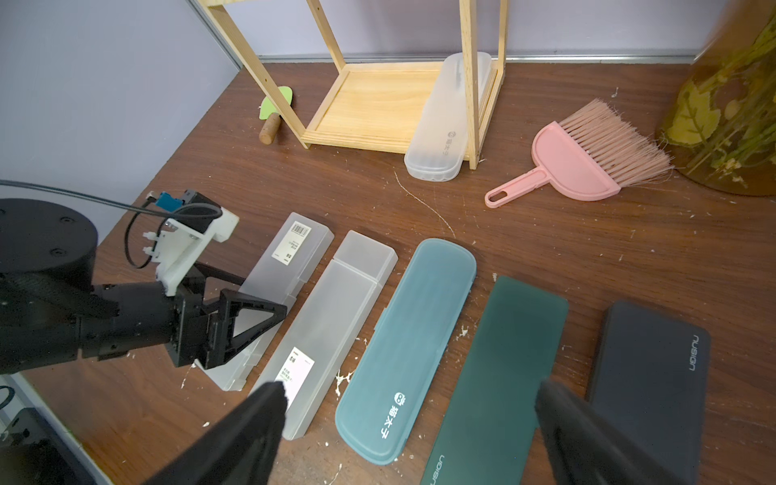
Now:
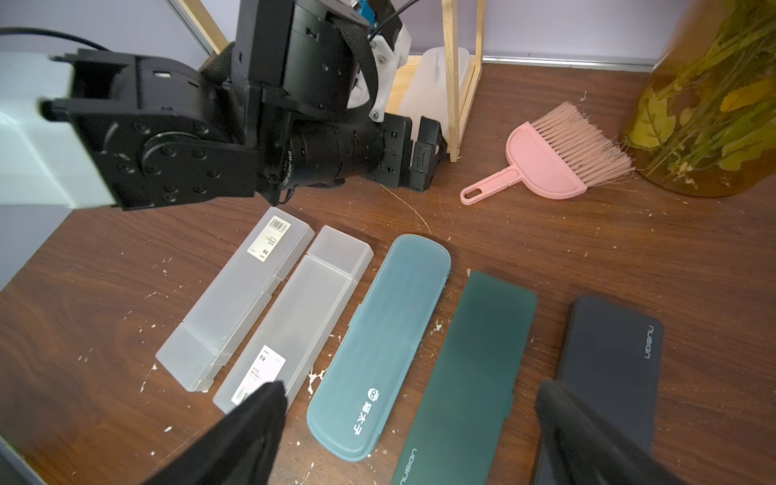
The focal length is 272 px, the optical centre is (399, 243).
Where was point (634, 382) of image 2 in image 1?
[678, 395]
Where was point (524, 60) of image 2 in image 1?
[549, 58]
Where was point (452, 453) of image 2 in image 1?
[480, 461]
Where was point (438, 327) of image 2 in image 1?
[464, 333]
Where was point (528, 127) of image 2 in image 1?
[556, 127]
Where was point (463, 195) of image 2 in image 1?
[488, 198]
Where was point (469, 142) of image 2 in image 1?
[493, 143]
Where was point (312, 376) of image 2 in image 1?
[339, 378]
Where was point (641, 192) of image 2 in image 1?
[681, 191]
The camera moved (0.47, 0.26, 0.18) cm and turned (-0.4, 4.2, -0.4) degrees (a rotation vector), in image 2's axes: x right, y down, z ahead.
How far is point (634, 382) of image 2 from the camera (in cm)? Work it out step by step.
Same point in image 1: (678, 395)
Lens distortion: small, but non-square pixels can throw off triangulation
Depth by eye ≈ 22.6 cm
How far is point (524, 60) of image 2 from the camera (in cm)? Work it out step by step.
Same point in image 1: (549, 58)
Lens distortion: small, but non-square pixels can throw off triangulation
Depth by eye ≈ 45.4 cm
